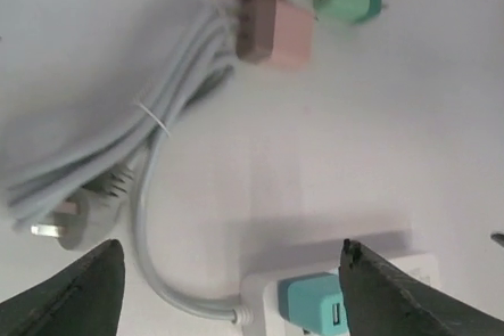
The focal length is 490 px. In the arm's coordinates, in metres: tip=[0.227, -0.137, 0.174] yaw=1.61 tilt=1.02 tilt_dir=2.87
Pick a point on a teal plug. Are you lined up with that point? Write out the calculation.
Teal plug: at (311, 305)
Spot straight below the gripper: (114, 239)
Error right in the image ≈ 0.099 m
Error up in the image ≈ -0.038 m
Image right, in the arm's axes = (cos(yaw), sin(yaw)) = (cos(1.61), sin(1.61)) = (-0.039, 0.999)
Image up, in the arm's axes = (-sin(yaw), cos(yaw)) = (-0.999, -0.039)
Move = error right × image right + error up × image up = 0.099 × (-0.039, 0.999) + (-0.038) × (-0.999, -0.039) = (0.034, 0.100) m
Target = tip + move = (0.227, -0.137) + (0.034, 0.100) = (0.261, -0.037) m
Distance to move = √(0.034² + 0.100²) = 0.106 m
Lined up (within 0.02 m)? 0.106 ≥ 0.02, so no
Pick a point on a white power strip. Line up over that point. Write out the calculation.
White power strip: at (262, 315)
Spot straight below the gripper: (114, 239)
Error right in the image ≈ 0.090 m
Error up in the image ≈ -0.050 m
Image right, in the arm's axes = (cos(yaw), sin(yaw)) = (cos(1.61), sin(1.61)) = (-0.039, 0.999)
Image up, in the arm's axes = (-sin(yaw), cos(yaw)) = (-0.999, -0.039)
Move = error right × image right + error up × image up = 0.090 × (-0.039, 0.999) + (-0.050) × (-0.999, -0.039) = (0.046, 0.092) m
Target = tip + move = (0.227, -0.137) + (0.046, 0.092) = (0.273, -0.045) m
Distance to move = √(0.046² + 0.092²) = 0.103 m
Lined up already (within 0.02 m)? 0.103 ≥ 0.02, so no
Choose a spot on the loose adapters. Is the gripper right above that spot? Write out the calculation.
Loose adapters: at (279, 31)
Spot straight below the gripper: (114, 239)
Error right in the image ≈ 0.100 m
Error up in the image ≈ 0.136 m
Image right, in the arm's axes = (cos(yaw), sin(yaw)) = (cos(1.61), sin(1.61)) = (-0.039, 0.999)
Image up, in the arm's axes = (-sin(yaw), cos(yaw)) = (-0.999, -0.039)
Move = error right × image right + error up × image up = 0.100 × (-0.039, 0.999) + 0.136 × (-0.999, -0.039) = (-0.140, 0.095) m
Target = tip + move = (0.227, -0.137) + (-0.140, 0.095) = (0.087, -0.042) m
Distance to move = √((-0.140)² + 0.095²) = 0.169 m
Lined up (within 0.02 m)? 0.169 ≥ 0.02, so no
